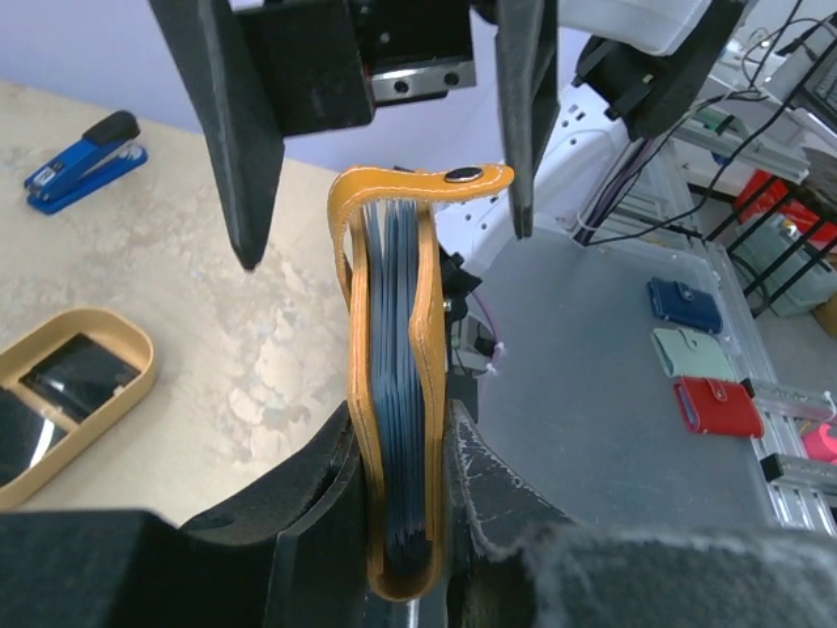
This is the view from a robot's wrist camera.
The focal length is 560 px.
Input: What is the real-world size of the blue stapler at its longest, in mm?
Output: Roughly 142 millimetres.
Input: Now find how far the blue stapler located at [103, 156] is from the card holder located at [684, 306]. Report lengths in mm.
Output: Straight line: 801 millimetres.
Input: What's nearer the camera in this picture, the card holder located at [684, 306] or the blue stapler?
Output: The blue stapler is the nearer one.
